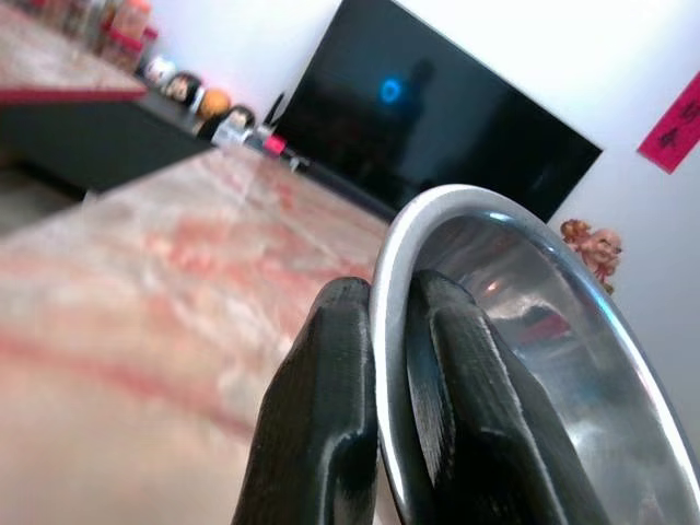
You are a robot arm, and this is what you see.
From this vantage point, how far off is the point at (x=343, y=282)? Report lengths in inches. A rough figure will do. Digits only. 4
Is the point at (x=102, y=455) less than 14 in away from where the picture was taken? yes
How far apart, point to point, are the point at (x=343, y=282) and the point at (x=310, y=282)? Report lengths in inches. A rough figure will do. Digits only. 16
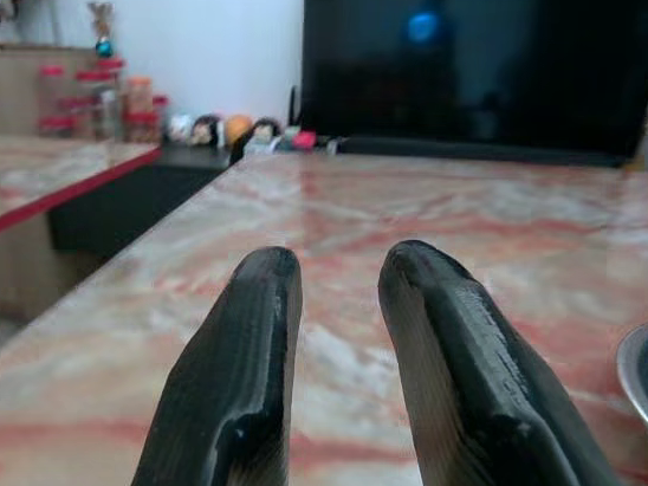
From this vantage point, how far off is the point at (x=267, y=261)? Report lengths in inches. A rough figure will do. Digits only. 4
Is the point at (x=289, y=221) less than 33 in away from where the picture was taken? yes
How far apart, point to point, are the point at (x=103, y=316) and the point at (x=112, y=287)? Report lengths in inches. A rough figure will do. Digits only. 2
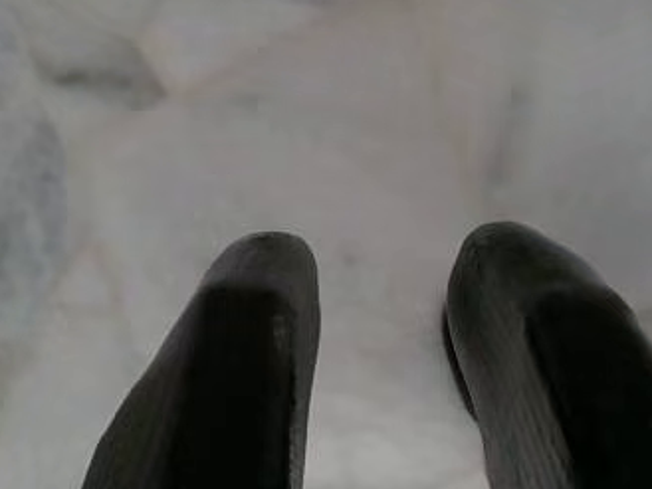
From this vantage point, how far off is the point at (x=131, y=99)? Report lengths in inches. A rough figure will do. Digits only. 27
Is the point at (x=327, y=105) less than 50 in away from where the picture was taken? yes
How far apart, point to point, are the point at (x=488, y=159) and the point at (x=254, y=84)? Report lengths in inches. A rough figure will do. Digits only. 8
